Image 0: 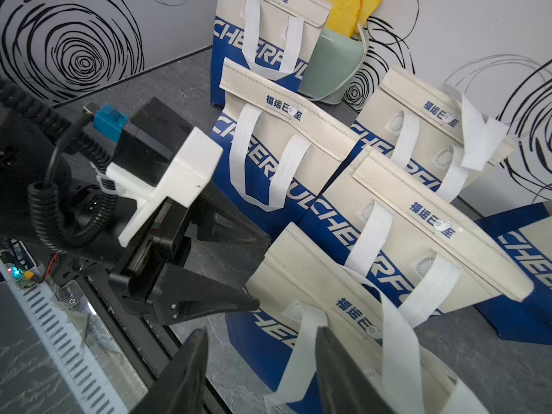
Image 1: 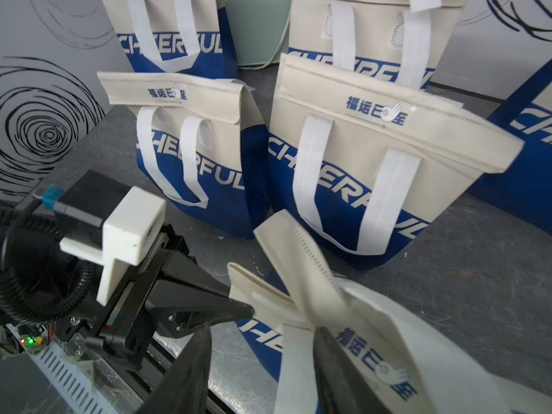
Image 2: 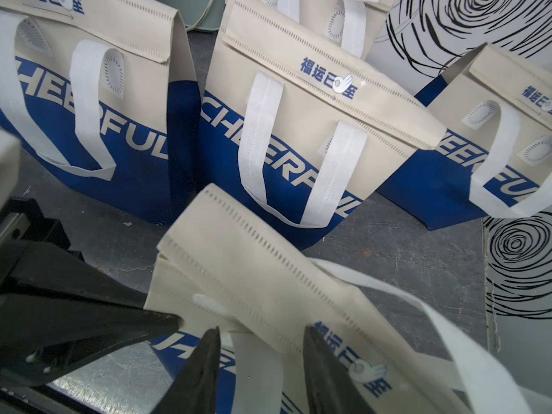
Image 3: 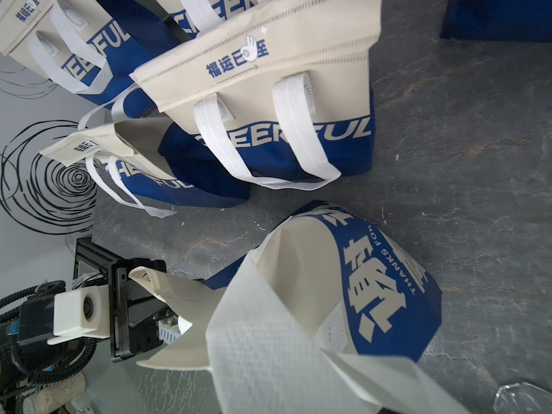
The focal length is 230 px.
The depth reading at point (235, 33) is 0.143 m.
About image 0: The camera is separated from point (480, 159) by 0.298 m.
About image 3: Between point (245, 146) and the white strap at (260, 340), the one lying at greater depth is point (245, 146).
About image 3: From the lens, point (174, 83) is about 0.186 m away.
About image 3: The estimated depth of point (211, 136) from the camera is 0.191 m.
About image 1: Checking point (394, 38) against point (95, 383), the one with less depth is point (394, 38).
